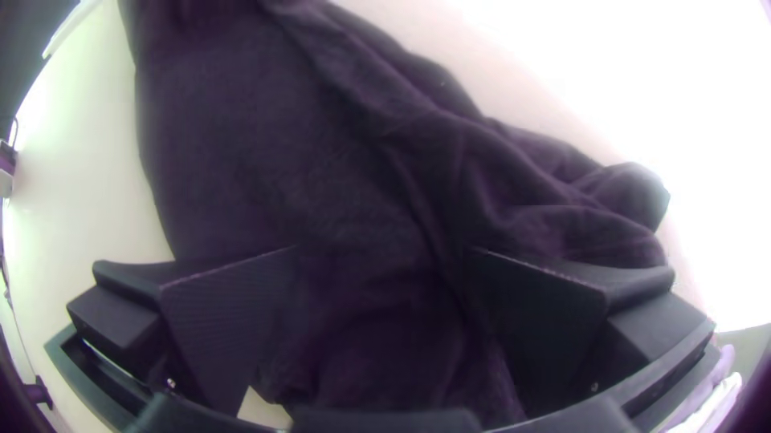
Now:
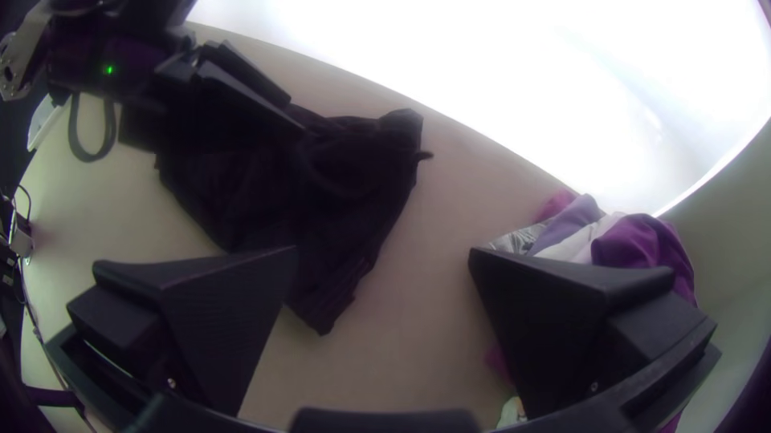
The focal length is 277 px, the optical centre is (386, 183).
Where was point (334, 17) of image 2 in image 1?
out of view
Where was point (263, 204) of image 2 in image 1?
[374, 340]
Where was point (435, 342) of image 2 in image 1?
out of view
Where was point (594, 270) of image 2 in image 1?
on the gripper
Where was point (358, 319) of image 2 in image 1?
out of view
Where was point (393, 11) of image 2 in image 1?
out of view
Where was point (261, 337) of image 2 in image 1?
on the gripper
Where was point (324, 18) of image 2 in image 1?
out of view
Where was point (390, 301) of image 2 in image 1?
out of view
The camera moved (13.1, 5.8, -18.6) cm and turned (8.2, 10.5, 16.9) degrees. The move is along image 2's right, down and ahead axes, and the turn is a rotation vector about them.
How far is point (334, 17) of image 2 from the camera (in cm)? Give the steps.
Match in image 1: out of view, so can't triangulate
Depth ≈ 61.5 cm
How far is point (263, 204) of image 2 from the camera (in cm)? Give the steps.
Match in image 1: (374, 340)
Lens distortion: too large to triangulate
Depth ≈ 27.6 cm
